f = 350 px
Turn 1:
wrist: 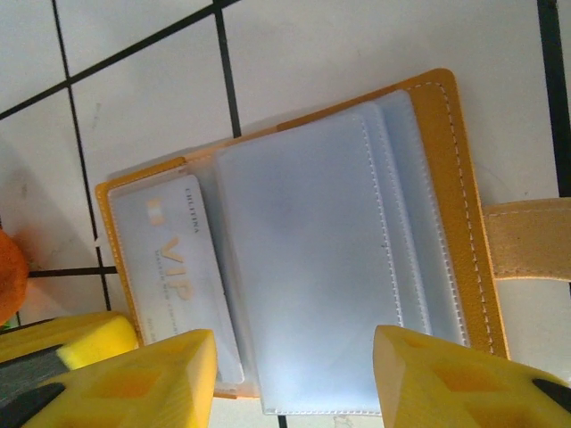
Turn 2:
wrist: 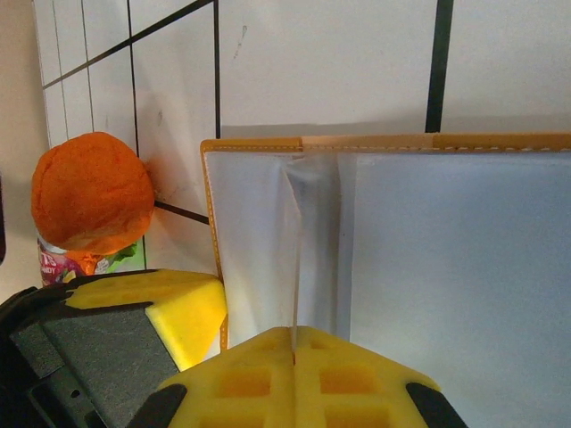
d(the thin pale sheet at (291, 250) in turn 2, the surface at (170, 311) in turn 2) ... 2 inches.
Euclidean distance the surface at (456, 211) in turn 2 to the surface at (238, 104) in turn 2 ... 4 inches.
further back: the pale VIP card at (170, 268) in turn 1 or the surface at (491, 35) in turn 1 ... The pale VIP card at (170, 268) in turn 1.
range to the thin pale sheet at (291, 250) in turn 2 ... 5 inches.
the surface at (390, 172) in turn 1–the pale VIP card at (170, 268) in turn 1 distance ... 4 inches.
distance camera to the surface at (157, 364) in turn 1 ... 3 inches.
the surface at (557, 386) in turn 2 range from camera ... 3 inches.
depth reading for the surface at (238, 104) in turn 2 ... 6 inches.
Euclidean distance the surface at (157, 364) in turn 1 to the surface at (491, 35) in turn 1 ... 5 inches.
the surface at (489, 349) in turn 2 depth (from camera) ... 3 inches.
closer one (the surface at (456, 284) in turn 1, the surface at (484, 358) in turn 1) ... The surface at (484, 358) in turn 1.
